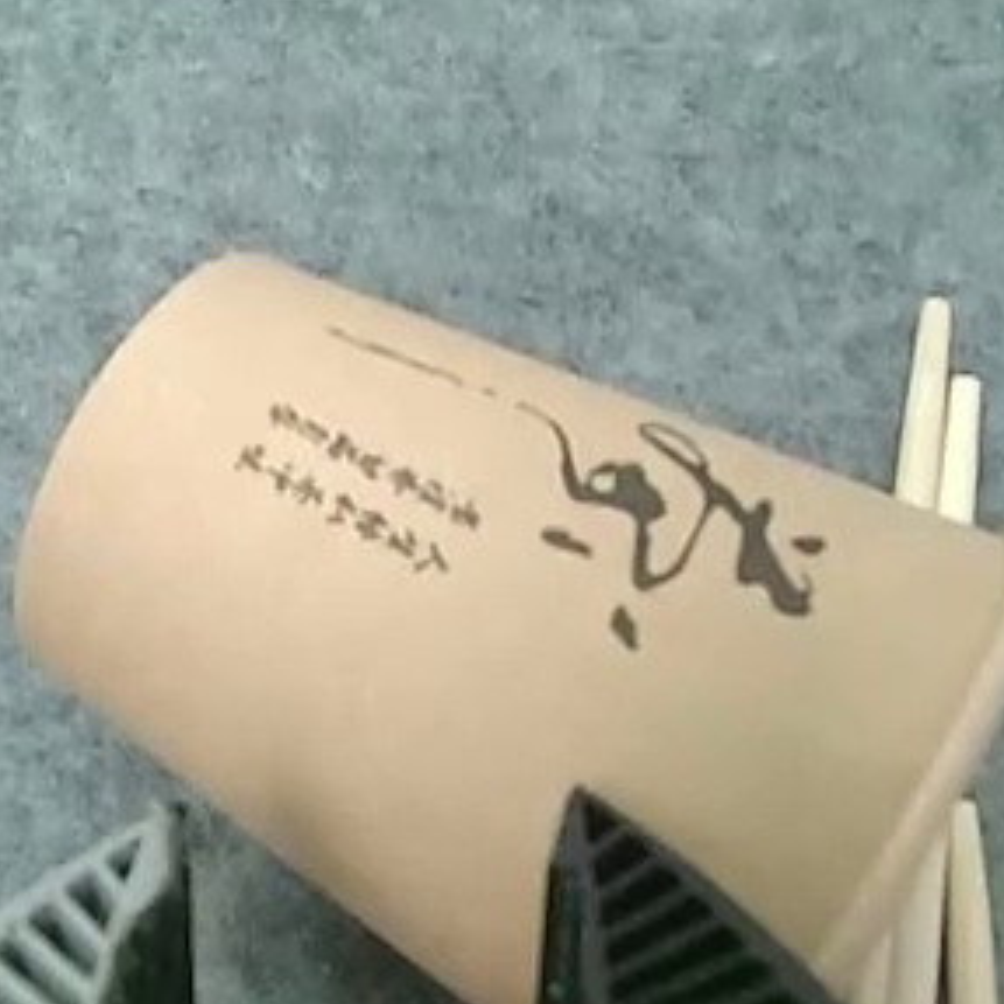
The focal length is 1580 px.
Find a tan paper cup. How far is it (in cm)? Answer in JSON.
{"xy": [404, 585], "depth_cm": 14.4}
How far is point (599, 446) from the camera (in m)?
0.148
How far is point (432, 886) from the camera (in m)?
0.146
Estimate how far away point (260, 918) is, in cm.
19.1
